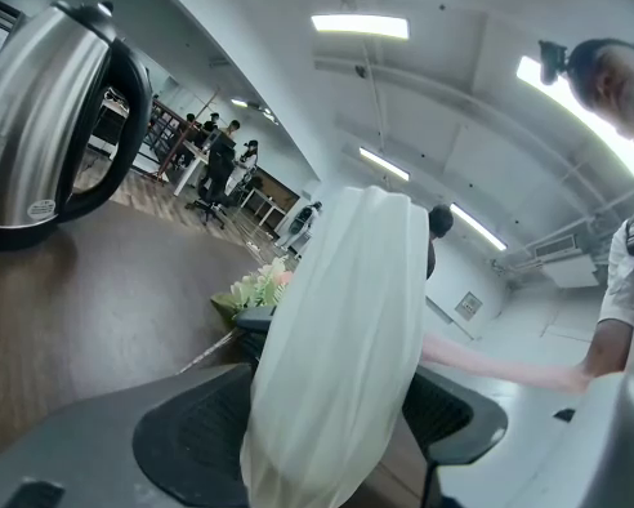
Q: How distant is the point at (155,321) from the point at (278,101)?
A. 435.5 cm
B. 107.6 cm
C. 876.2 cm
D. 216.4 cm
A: A
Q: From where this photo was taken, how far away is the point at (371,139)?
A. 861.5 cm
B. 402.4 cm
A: B
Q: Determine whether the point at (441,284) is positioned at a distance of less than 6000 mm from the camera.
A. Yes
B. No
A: A
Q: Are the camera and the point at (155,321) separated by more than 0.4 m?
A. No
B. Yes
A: A
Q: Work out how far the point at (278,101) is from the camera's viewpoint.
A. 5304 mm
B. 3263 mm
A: B
